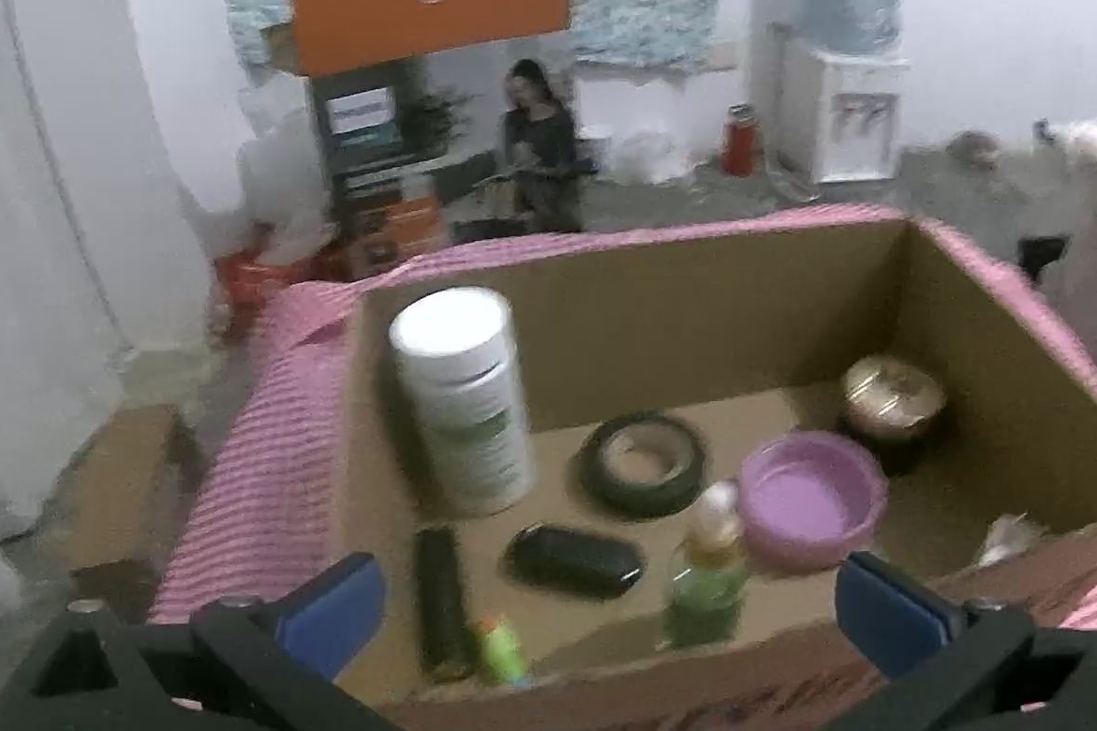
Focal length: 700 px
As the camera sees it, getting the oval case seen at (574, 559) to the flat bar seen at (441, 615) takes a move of 2.2 in left, 0.8 in down and 1.0 in back.
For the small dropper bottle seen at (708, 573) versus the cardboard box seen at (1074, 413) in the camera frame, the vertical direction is down.
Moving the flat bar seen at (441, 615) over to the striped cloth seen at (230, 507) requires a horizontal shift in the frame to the left.
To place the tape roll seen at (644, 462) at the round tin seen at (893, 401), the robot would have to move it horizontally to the right in the image.
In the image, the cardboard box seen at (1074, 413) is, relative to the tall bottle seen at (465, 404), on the right.
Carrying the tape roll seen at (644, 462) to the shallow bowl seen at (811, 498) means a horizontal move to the right in the frame.
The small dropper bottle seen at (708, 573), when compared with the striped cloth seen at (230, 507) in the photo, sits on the right.
